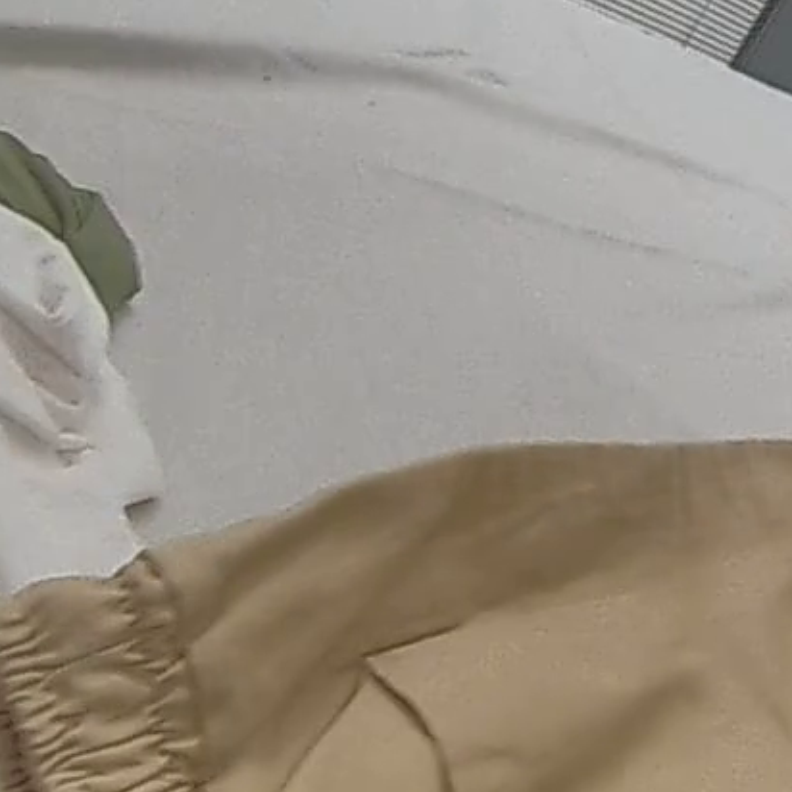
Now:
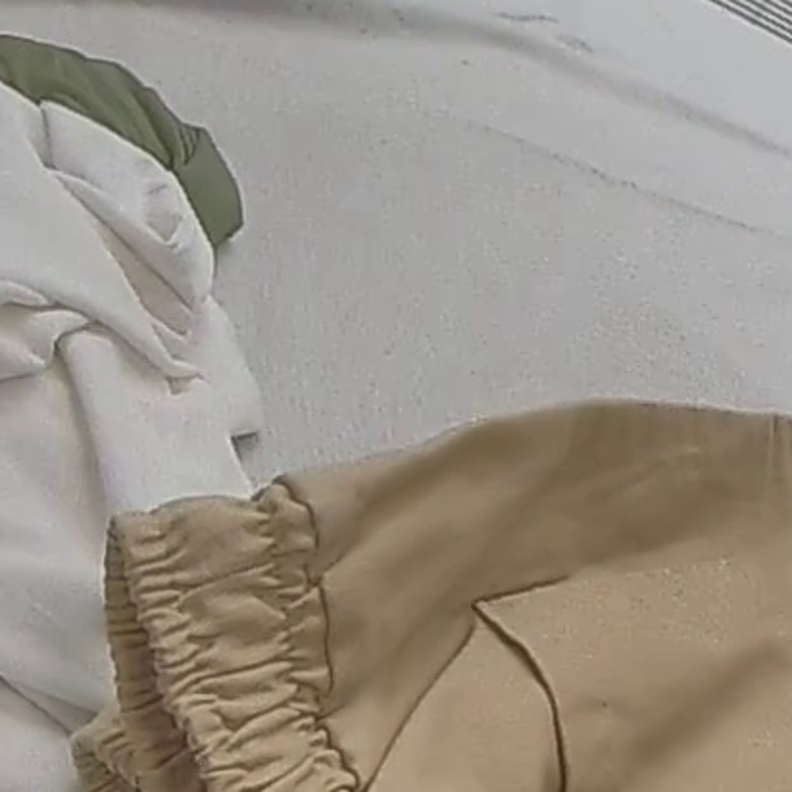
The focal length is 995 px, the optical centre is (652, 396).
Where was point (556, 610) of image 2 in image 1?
[445, 660]
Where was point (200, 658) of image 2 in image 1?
[68, 737]
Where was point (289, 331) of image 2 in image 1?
[188, 393]
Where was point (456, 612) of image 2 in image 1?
[340, 669]
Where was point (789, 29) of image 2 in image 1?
[714, 44]
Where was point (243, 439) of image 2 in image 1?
[137, 507]
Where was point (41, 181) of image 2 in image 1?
out of view
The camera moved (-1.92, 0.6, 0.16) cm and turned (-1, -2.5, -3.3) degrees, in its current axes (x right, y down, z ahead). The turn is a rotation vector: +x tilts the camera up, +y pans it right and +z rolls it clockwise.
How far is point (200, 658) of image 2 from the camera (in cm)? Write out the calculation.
Same point in image 1: (68, 737)
Lens distortion: too large to triangulate
Estimated depth ≈ 14.4 cm
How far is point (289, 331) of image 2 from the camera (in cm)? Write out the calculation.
Same point in image 1: (188, 393)
Lens distortion: too large to triangulate
Estimated depth ≈ 31.2 cm
